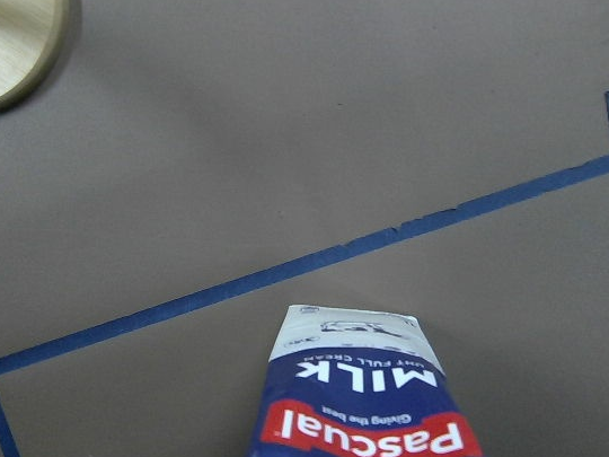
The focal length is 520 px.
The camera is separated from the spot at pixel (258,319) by 31.2 cm.
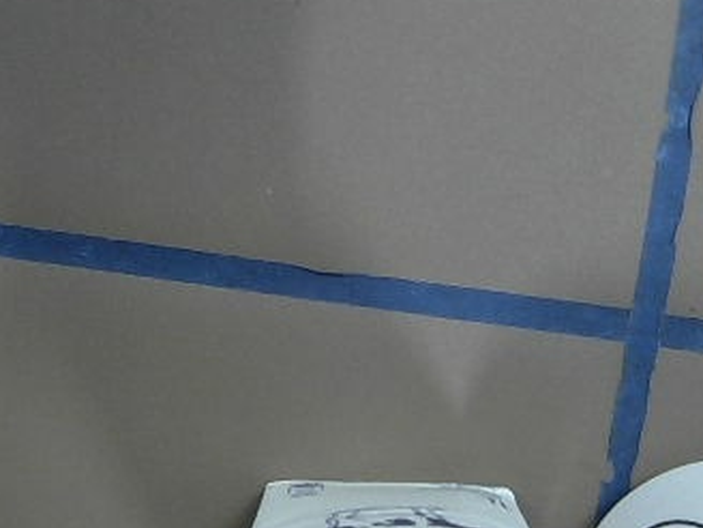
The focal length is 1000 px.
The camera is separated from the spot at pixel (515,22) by 28.7 cm.
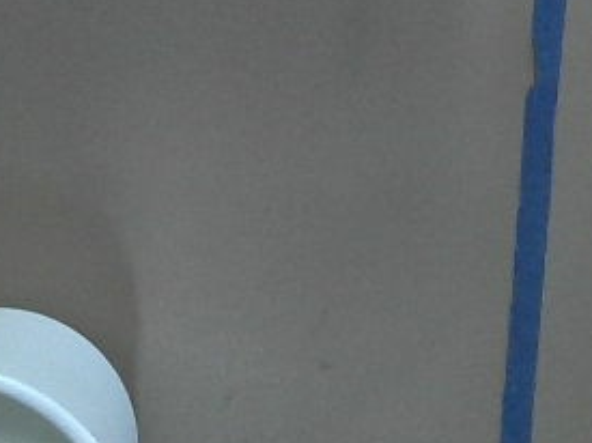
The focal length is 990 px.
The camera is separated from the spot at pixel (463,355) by 33.6 cm.
